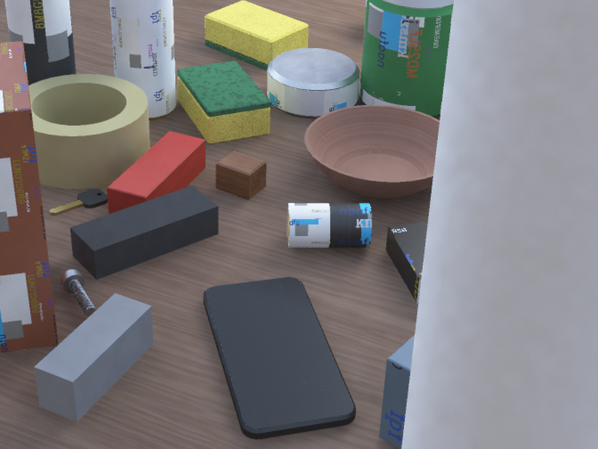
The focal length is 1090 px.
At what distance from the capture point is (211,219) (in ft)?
2.671

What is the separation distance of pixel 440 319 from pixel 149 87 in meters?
0.693

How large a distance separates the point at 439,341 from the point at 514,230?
0.050 meters

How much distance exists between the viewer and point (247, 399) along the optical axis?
662 mm

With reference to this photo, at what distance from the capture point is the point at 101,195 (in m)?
0.859

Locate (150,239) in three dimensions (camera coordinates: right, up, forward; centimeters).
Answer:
(-10.7, -1.1, 78.6)

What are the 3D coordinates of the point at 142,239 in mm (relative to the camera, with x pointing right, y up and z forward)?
(-112, -11, 781)

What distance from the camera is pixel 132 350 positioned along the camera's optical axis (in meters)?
0.691

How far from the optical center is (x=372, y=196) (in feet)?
2.823

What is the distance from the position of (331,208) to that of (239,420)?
207 millimetres

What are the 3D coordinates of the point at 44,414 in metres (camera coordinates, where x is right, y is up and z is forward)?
(-0.153, -0.114, 0.658)

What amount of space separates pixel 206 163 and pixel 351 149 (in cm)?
12.3

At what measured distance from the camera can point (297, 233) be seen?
0.794 m

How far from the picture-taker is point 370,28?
96.1 cm

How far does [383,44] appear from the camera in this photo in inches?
37.56

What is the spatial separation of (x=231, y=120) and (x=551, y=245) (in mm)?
693

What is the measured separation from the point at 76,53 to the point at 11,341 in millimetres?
455

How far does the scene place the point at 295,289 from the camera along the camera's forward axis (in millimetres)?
756
